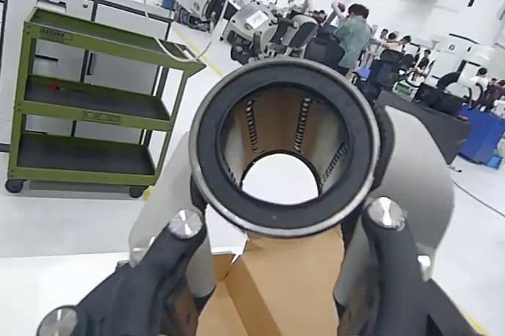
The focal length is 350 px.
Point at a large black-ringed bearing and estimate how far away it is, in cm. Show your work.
Location: (260, 217)
Opposite edges: (191, 129), (376, 165)
Size in pixels = √((376 - 191)² + (165 - 129)²) = 188 px
Actual size ≈ 5.0 cm
Distance = focal length · actual size / size in pixels = 350 · 5.0 / 188 = 9.3 cm
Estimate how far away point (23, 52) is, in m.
1.296
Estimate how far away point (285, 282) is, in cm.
59.9
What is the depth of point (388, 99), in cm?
364.1
